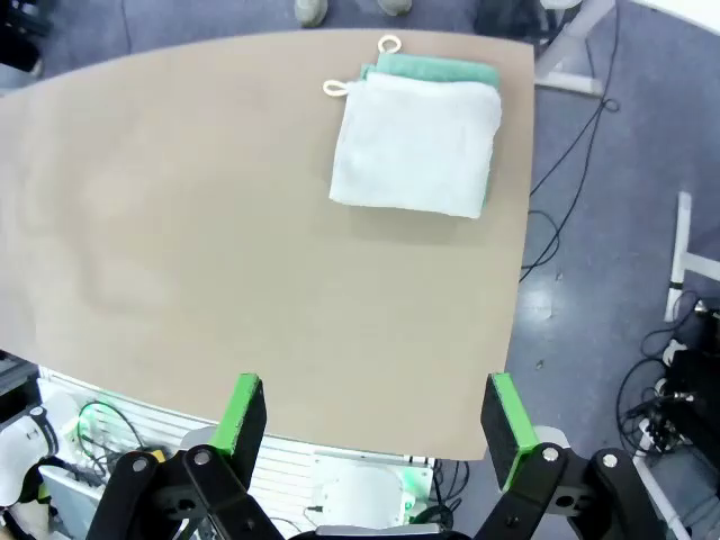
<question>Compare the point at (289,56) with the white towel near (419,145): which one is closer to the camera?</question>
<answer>The white towel near (419,145)</answer>
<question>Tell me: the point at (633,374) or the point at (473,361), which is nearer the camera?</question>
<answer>The point at (473,361)</answer>
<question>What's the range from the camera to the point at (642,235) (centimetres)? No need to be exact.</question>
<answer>125 centimeters</answer>
